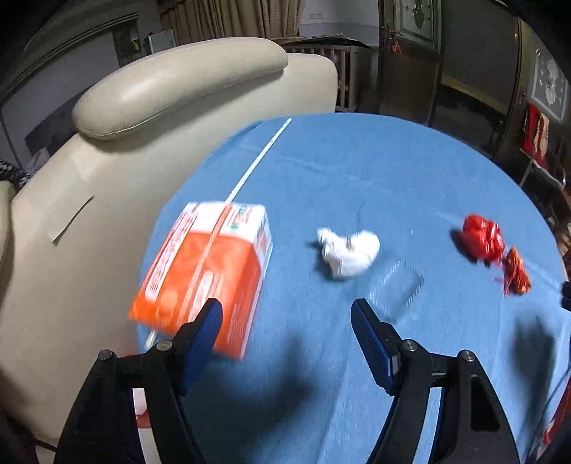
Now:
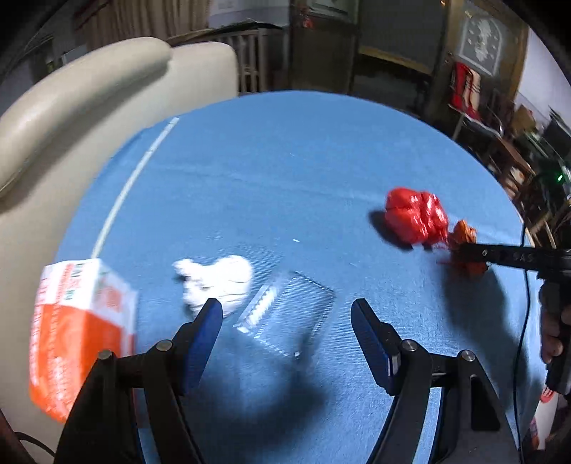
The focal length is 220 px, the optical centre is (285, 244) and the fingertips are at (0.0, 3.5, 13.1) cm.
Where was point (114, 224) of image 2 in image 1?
[242, 189]
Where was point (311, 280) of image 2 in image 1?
[409, 267]
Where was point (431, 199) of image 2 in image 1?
[495, 227]
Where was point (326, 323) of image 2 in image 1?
[415, 300]
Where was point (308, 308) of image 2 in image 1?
[405, 286]
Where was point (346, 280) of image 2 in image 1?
[431, 273]
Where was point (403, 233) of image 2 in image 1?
[472, 248]
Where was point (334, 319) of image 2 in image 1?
[421, 298]
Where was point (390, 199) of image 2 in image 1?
[467, 221]
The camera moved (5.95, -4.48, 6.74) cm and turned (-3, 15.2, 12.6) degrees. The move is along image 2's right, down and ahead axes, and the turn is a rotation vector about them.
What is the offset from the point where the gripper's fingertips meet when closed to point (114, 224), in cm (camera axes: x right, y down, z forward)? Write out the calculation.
Same point in image 1: (242, 189)
Lens distortion: too large to triangulate
Depth ≈ 22.9 cm
Right of the camera ≈ -23.1 cm
Down from the camera ≈ -2.8 cm
Offset = (right, down, depth) - fingertips = (-23.1, -2.8, 22.9) - (0.0, 3.5, 13.1) = (-23.1, -6.3, 9.8) cm
Is that point where the fingertips would close? no
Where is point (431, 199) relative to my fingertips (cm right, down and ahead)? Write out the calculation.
Same point in image 1: (495, 227)
Lens distortion: too large to triangulate
Depth ≈ 19.4 cm
Right of the camera ≈ 15.7 cm
Down from the camera ≈ -4.8 cm
Offset = (right, down, depth) - fingertips = (15.7, -4.8, 19.4) - (0.0, 3.5, 13.1) = (15.7, -8.3, 6.3) cm
Is that point where the fingertips would close? no
